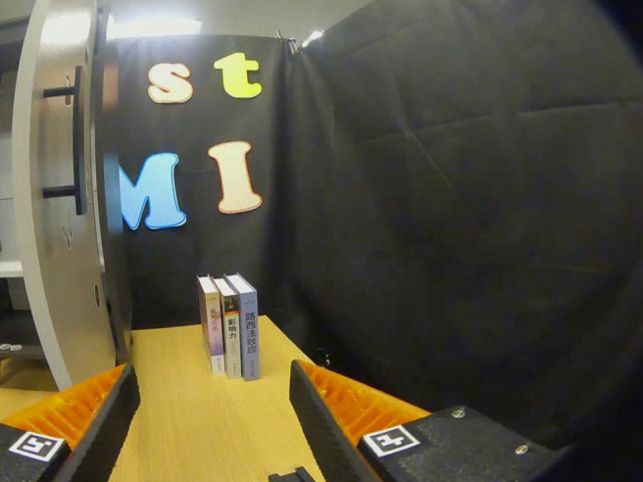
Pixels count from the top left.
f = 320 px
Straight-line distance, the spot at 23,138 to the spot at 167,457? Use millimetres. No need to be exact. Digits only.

555

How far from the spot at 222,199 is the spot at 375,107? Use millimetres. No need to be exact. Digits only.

627

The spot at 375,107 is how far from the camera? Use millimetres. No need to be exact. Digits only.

854

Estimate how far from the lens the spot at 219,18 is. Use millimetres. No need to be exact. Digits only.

2037

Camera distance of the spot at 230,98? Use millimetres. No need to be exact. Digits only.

1057

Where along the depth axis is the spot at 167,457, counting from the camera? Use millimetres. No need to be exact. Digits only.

358

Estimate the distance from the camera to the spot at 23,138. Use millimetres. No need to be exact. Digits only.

121

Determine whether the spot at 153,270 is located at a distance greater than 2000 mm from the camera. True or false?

false

